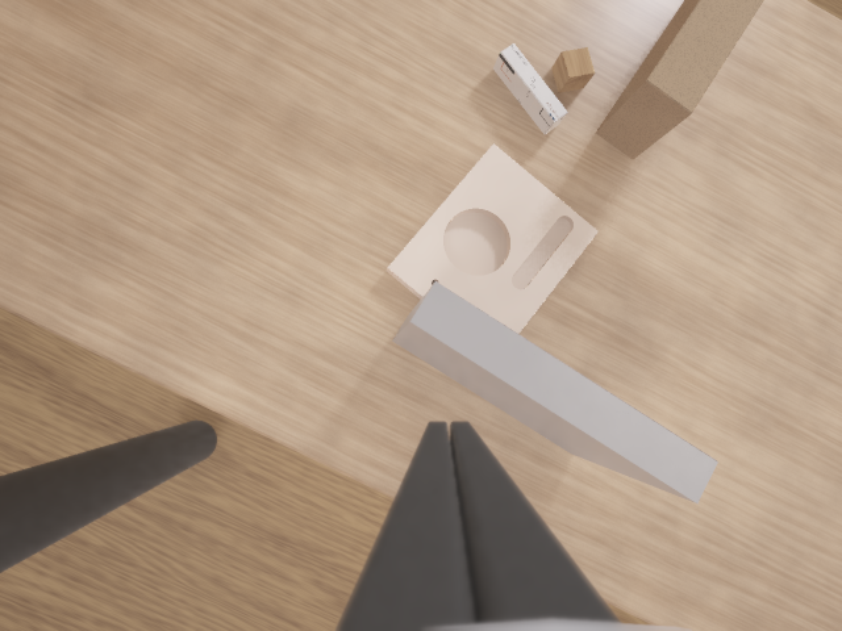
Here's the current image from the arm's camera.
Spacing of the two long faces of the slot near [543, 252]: 0.014 m
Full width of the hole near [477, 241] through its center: 0.051 m
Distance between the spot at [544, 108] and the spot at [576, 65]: 0.046 m
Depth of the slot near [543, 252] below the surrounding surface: 0.006 m
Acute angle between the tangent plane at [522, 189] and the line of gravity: 90°
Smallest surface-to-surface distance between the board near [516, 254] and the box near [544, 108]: 0.039 m
